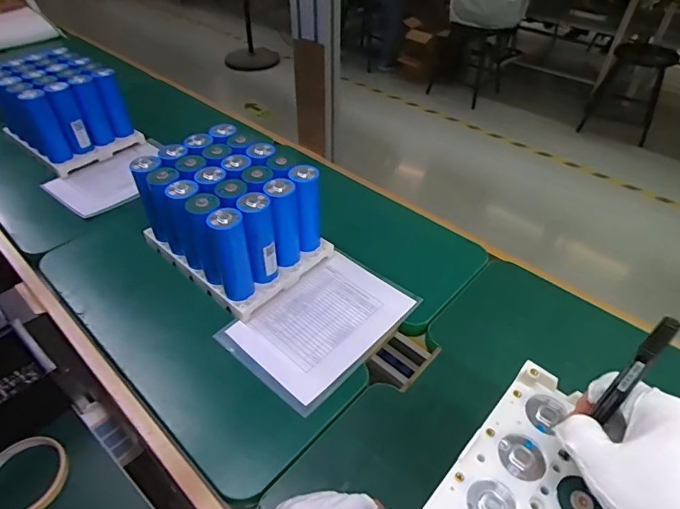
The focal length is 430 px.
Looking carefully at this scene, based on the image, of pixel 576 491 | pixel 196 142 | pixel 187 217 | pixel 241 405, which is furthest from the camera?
pixel 196 142

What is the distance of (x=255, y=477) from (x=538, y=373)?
29.1 cm

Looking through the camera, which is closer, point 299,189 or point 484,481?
point 484,481

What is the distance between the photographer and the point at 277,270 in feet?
1.96

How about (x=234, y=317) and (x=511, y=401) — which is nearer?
(x=511, y=401)

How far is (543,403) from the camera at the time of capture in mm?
334

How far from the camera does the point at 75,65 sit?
0.77 metres

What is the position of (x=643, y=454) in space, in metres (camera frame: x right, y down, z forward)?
(0.164, 0.108, 0.234)

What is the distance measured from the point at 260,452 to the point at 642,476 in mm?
344

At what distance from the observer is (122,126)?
858 mm

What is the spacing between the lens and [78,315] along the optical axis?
1.920ft

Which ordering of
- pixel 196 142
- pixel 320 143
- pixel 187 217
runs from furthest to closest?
pixel 320 143, pixel 196 142, pixel 187 217

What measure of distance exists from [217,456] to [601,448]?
363mm

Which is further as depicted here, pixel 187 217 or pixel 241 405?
pixel 187 217

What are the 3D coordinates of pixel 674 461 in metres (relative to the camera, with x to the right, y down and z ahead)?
(0.176, 0.109, 0.228)

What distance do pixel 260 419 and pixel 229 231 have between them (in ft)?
0.71

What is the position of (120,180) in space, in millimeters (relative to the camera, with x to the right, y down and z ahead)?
(-489, -166, 966)

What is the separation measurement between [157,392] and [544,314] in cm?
57.7

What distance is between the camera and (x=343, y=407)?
19.21 inches

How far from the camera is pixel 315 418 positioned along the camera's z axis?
1.563 feet

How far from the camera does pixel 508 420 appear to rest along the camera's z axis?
323mm

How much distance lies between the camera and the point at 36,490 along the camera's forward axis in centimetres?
45.5

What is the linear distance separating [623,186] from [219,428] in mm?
2682
